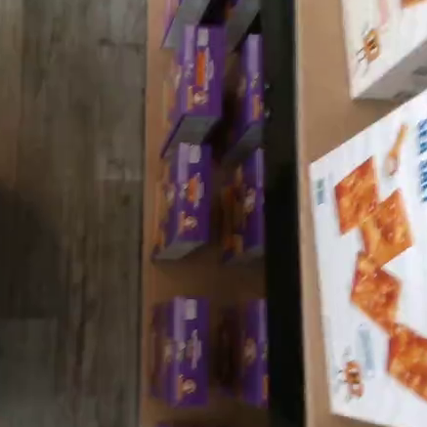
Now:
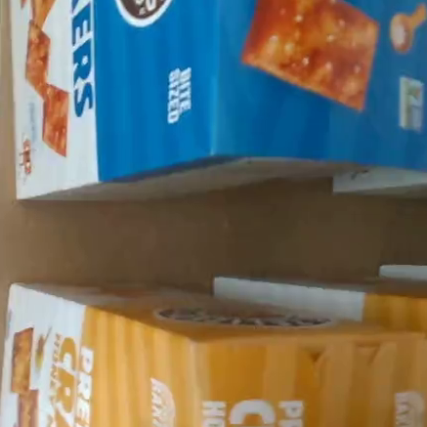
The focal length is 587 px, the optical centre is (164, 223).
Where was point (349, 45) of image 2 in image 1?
out of view
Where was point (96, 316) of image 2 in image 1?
out of view
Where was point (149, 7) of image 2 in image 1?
out of view
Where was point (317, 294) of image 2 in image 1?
out of view
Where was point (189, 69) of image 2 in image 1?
out of view
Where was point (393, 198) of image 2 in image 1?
out of view
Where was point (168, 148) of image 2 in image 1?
out of view
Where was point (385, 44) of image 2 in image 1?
out of view
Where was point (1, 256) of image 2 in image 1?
out of view
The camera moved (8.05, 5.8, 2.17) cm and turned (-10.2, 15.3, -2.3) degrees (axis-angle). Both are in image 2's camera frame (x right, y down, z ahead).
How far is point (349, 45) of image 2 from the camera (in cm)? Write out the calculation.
In image 1: out of view, so can't triangulate
Estimated depth ≈ 14.5 cm
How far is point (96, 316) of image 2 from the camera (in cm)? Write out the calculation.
In image 1: out of view, so can't triangulate
Estimated depth ≈ 18.8 cm
